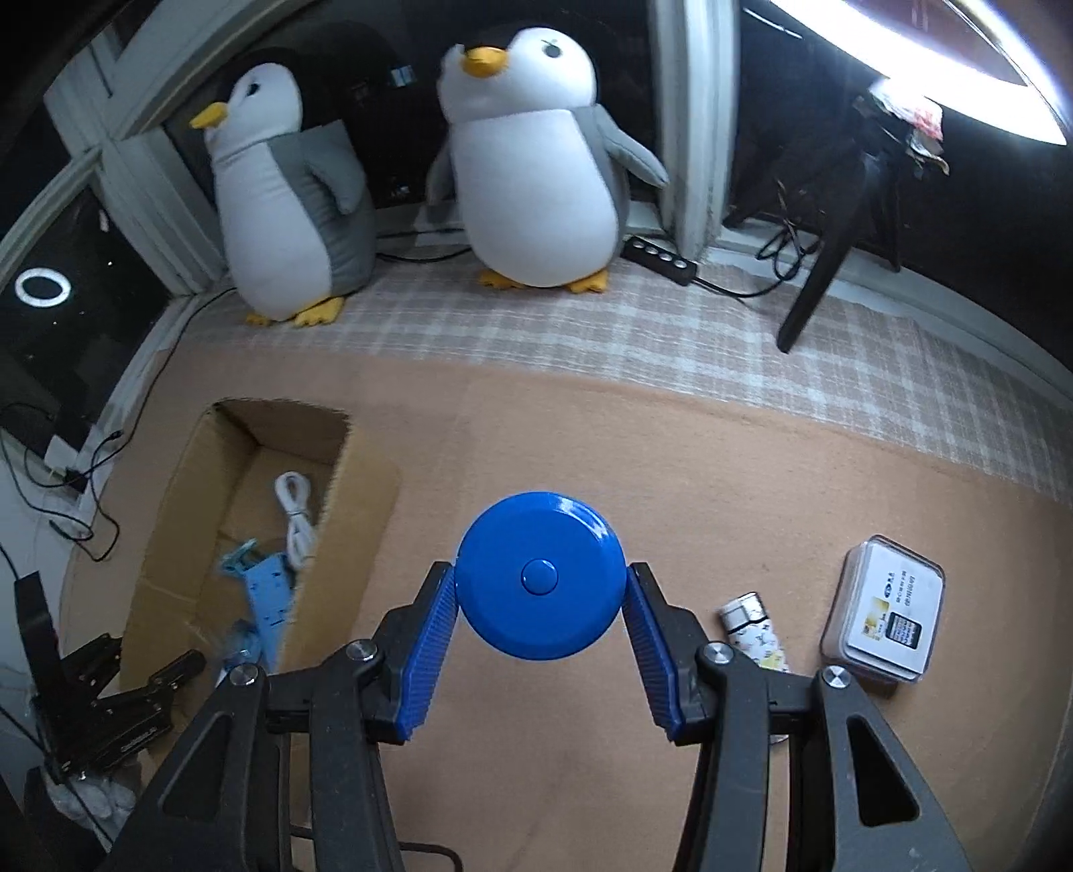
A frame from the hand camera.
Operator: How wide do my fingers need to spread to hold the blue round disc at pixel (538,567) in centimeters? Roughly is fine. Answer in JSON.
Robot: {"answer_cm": 5}
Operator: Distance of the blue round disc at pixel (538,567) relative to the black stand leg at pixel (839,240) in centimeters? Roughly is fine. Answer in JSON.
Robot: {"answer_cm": 27}
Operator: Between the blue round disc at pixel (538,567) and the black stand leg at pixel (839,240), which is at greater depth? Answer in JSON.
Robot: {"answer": "black stand leg"}
